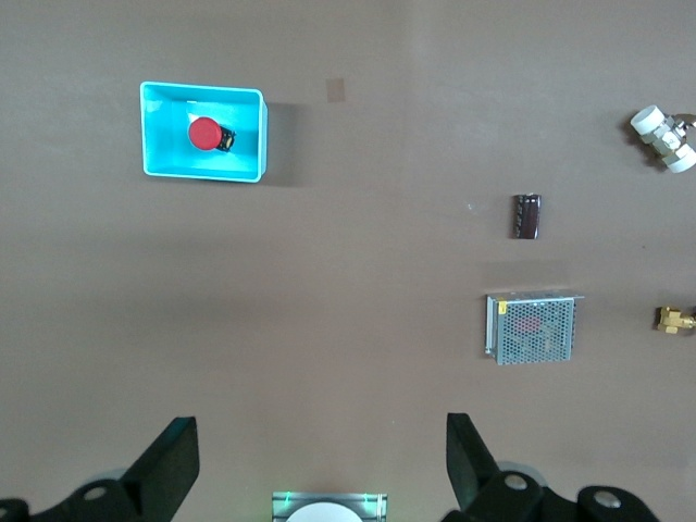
> What width must the gripper clear to close on the red button? Reply in plain English.
Width-wise, the red button comes in at 3.9 cm.
